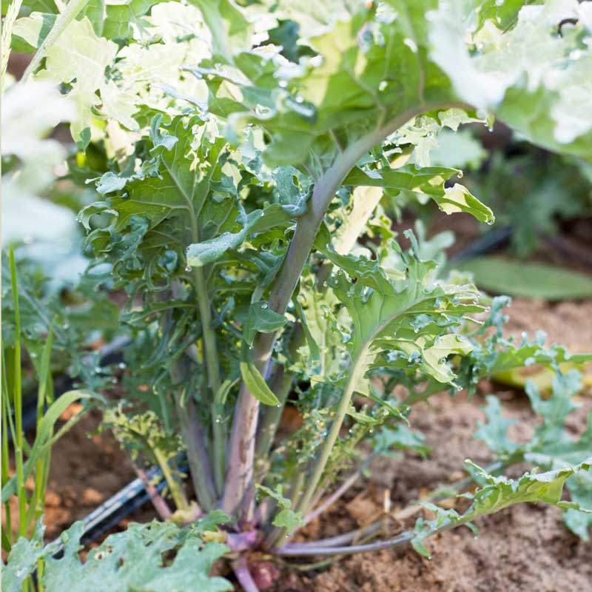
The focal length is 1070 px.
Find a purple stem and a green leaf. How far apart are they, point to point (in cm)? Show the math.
Purple stem: pixel (341, 550), depth ≈ 80.7 cm
Green leaf: pixel (426, 187), depth ≈ 64.1 cm
Gap in the image plane ≈ 26.0 cm
Depth gap = 80.7 - 64.1 = 16.6 cm
Total distance = sqrt(gap in the image plane^2 + depth gap^2) = sqrt(26.0^2 + 16.6^2) = 30.8 cm
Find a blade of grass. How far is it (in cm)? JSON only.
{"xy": [18, 398], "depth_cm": 71.6}
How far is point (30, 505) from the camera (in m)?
0.752
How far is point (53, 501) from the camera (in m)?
0.907
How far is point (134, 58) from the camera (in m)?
0.723
